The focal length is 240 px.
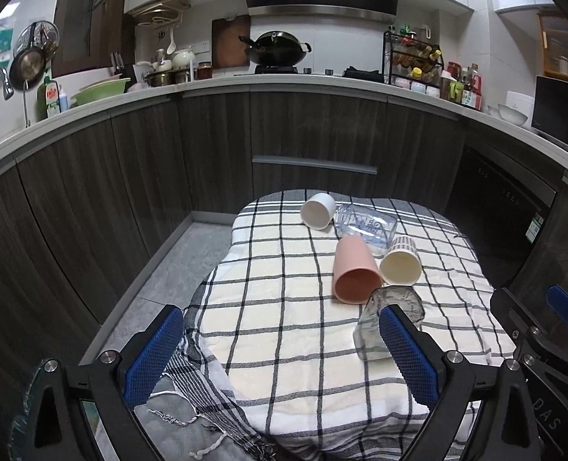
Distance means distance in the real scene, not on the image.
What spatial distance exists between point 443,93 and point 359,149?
670 millimetres

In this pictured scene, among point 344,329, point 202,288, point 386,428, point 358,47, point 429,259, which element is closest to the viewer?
point 386,428

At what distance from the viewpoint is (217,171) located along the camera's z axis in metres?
1.18

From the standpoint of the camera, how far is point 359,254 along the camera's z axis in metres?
0.35

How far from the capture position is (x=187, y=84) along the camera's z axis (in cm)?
90.8

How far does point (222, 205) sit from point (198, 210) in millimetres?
168

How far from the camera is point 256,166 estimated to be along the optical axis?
1.13 m

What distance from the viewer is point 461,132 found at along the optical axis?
32.02 inches

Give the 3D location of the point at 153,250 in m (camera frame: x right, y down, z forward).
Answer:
(-0.619, 0.092, 1.019)

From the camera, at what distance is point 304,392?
0.24 meters

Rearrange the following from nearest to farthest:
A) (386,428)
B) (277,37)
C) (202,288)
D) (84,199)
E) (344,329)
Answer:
1. (386,428)
2. (344,329)
3. (202,288)
4. (84,199)
5. (277,37)

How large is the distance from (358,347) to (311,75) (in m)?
0.96

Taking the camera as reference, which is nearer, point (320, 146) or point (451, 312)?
point (451, 312)

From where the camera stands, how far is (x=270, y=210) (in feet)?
1.92

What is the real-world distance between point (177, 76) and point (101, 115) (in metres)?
0.94

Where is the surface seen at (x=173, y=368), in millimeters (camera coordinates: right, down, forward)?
(-120, 148, 209)

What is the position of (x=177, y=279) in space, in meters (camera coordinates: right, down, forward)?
(-0.499, 0.228, 1.030)

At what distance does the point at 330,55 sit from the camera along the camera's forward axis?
119.1 centimetres

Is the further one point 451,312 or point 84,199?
point 84,199

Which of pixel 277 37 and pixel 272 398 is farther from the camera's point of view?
pixel 277 37

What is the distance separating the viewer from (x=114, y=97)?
58.0 cm

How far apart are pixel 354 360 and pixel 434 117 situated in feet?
3.42

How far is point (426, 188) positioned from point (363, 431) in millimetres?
1107
